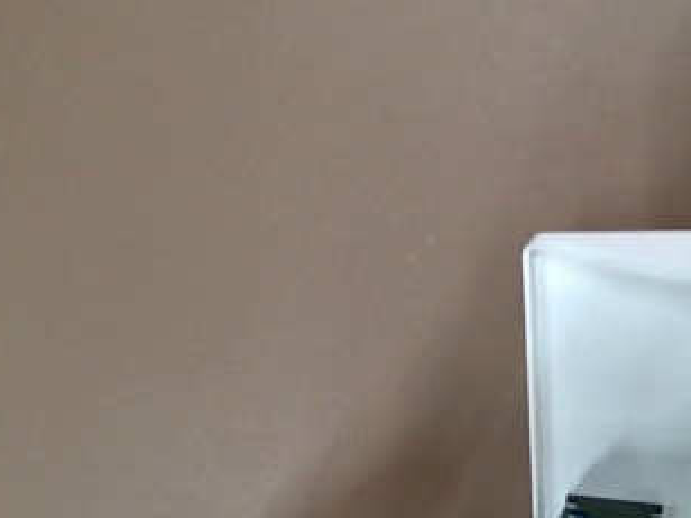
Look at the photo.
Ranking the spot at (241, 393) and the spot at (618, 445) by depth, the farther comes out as the spot at (241, 393).
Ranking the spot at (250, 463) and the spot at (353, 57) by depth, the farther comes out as the spot at (250, 463).
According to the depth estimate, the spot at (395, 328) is 368 millimetres from the camera.
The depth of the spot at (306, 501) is 406 millimetres.
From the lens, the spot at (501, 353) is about 357 millimetres away.
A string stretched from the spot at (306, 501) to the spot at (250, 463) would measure 32 millimetres.
